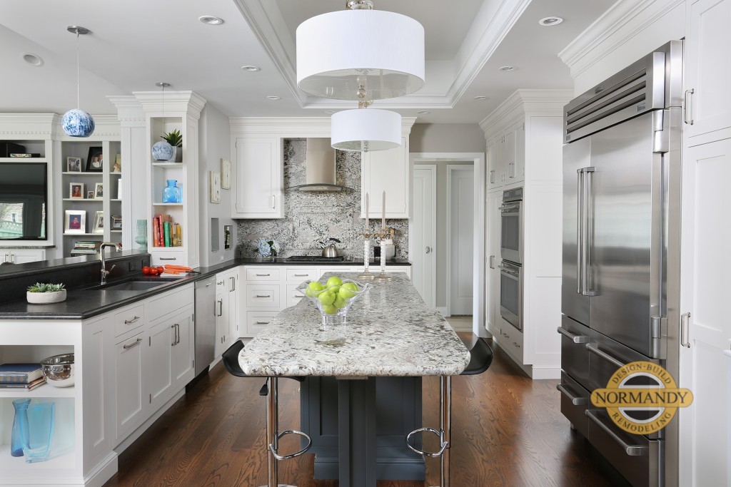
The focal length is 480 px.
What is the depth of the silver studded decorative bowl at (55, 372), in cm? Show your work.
Opposite edges: (59, 354), (59, 387)
Physical size ≈ 15.8 cm
Apparent size = 387 - 354 = 33 px
Distance = focal length · physical size / apparent size = 480 · 15.8 / 33 = 229.8 cm
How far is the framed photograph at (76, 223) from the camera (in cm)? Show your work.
Opposite edges: (75, 210), (75, 234)
Physical size ≈ 31.0 cm
Apparent size = 234 - 210 = 24 px
Distance = focal length · physical size / apparent size = 480 · 31.0 / 24 = 620.0 cm
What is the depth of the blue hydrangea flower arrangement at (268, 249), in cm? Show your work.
Opposite edges: (256, 248), (280, 248)
Physical size ≈ 29.0 cm
Apparent size = 280 - 256 = 24 px
Distance = focal length · physical size / apparent size = 480 · 29.0 / 24 = 580.0 cm
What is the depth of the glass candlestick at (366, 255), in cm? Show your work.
Opposite edges: (369, 232), (363, 279)
Physical size ≈ 33.0 cm
Apparent size = √((369 - 363)² + (279 - 232)²) = 47 px
Distance = focal length · physical size / apparent size = 480 · 33.0 / 47 = 337.0 cm
